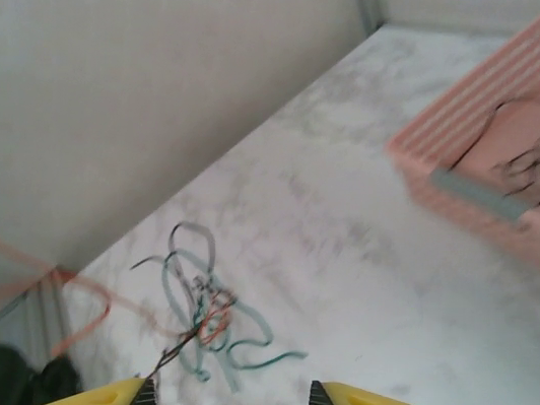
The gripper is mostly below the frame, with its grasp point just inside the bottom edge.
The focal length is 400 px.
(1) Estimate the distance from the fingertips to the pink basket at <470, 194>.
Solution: 28.9 cm.
